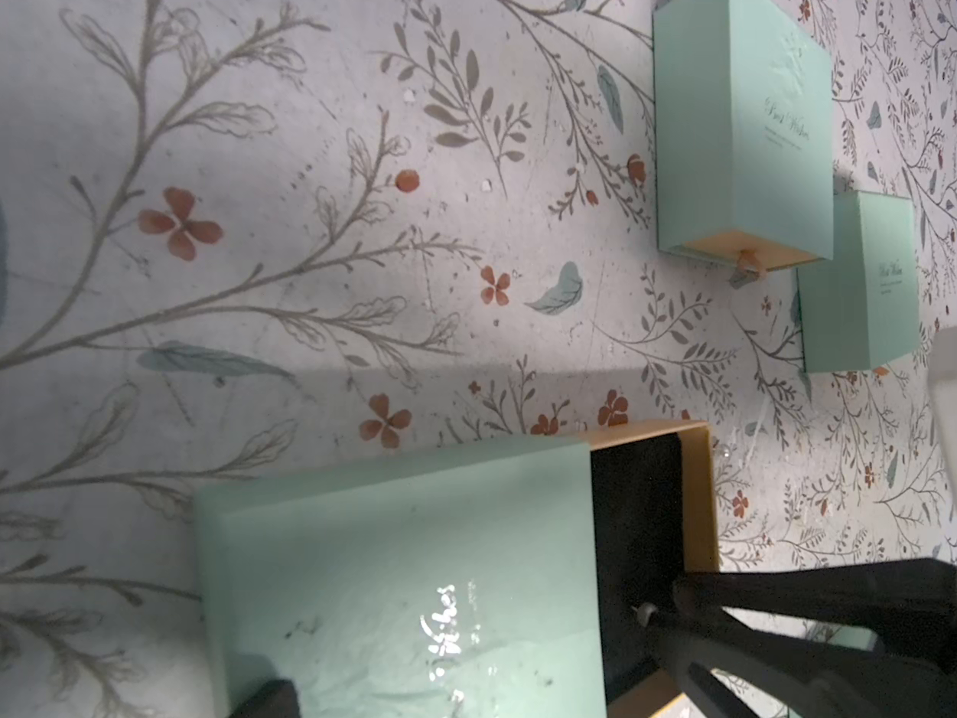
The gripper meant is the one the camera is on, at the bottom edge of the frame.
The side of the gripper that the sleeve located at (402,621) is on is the left.
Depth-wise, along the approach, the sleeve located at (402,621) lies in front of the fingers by 14 millimetres.
